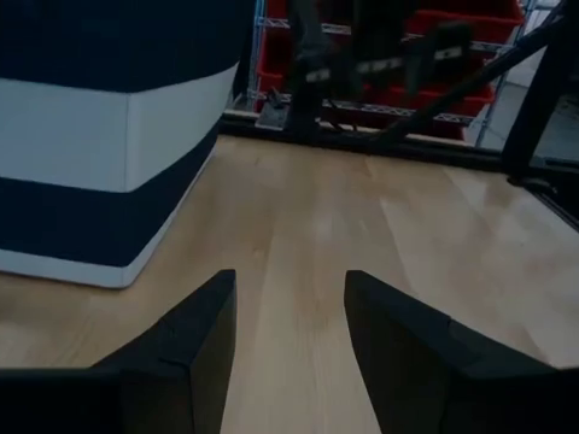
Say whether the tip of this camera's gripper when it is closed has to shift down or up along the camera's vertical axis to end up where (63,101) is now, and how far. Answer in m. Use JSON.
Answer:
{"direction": "up", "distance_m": 0.079}

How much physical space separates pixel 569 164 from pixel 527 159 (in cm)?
9.1

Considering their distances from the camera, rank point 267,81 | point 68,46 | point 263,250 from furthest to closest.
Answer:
point 267,81
point 263,250
point 68,46

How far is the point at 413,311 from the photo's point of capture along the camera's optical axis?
80 millimetres

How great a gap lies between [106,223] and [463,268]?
0.33 metres

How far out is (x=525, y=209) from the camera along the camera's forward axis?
0.55 metres

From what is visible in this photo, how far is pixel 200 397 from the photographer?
2.52 inches

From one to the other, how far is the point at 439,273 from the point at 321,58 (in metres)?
0.27

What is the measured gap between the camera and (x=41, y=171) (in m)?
0.21

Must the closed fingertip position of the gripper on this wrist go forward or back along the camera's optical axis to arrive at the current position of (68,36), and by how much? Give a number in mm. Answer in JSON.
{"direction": "forward", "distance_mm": 64}

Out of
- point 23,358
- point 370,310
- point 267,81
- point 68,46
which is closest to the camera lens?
point 370,310

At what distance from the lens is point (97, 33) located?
17.8 cm

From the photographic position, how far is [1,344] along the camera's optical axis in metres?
0.23

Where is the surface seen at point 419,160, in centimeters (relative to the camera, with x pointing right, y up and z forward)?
(21.2, 9.3, 66.5)

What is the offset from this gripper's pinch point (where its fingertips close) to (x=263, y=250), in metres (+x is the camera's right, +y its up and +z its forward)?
(-0.026, -0.011, 0.262)

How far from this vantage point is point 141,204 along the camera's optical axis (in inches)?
10.30

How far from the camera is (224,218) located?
41.2cm

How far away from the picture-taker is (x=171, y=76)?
0.24 m

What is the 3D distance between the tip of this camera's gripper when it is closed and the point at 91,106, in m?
0.16

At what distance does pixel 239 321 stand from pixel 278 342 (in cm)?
3.3

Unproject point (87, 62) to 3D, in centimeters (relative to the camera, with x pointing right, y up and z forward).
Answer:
(-9.9, 7.6, 18.3)

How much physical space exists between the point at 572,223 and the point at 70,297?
1.906 feet

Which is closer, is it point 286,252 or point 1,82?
point 1,82

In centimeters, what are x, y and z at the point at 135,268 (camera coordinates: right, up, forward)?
(-12.0, -4.0, 29.4)

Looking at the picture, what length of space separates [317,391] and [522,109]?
58.8 centimetres

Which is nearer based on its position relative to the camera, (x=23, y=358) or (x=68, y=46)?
(x=68, y=46)
